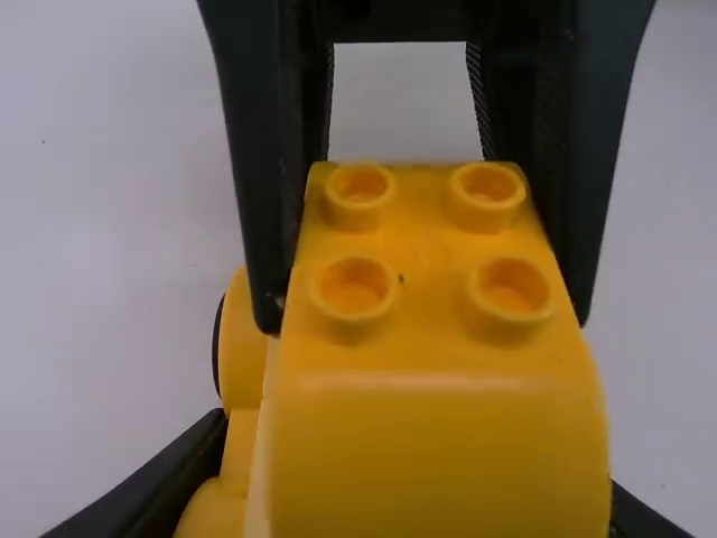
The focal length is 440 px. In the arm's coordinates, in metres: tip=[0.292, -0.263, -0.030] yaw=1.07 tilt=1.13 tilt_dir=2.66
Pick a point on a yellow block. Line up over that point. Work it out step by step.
Yellow block: at (439, 406)
Spot straight below the gripper: (370, 432)
Offset right in the image ≈ 0.009 m
Offset up in the image ≈ -0.017 m (measured parallel to the ground, though from here the point appears above the landing spot)
Image right, in the arm's axes = (cos(yaw), sin(yaw)) = (cos(1.07), sin(1.07)) = (0.480, 0.877)
Image up, in the arm's axes = (-sin(yaw), cos(yaw)) = (-0.877, 0.480)
Move = offset right × image right + offset up × image up = 0.009 × (0.480, 0.877) + (-0.017) × (-0.877, 0.480) = (0.019, 0.000) m
New position = tip + move = (0.292, -0.263) + (0.019, 0.000) = (0.311, -0.263) m
Length of the move = √(0.019² + 0.000²) = 0.019 m
Already lined up (within 0.02 m)? 0.019 < 0.02, so yes
